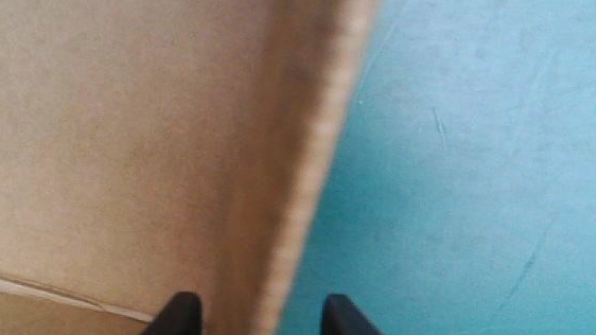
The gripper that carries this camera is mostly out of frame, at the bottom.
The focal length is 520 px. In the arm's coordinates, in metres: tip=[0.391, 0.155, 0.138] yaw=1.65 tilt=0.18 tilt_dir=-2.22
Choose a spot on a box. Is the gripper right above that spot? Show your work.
Box: pixel (109, 123)
Where the gripper would land: (279, 256)
Gap right in the picture ≈ -0.055 m
Gap up in the picture ≈ 0.041 m
Picture right, in the arm's axes = (cos(yaw), sin(yaw)) = (cos(1.65), sin(1.65)) = (-0.079, 0.997)
Picture up, in the arm's axes = (-sin(yaw), cos(yaw)) = (-0.997, -0.079)
Move = gap right * picture right + gap up * picture up = -0.055 * (-0.079, 0.997) + 0.041 * (-0.997, -0.079) = (-0.037, -0.058) m
New position = tip + move = (0.391, 0.155) + (-0.037, -0.058) = (0.354, 0.097) m
Distance to move = sqrt((-0.037)^2 + (-0.058)^2) = 0.069 m
Lined up (within 0.02 m)? 0.069 >= 0.02, so no
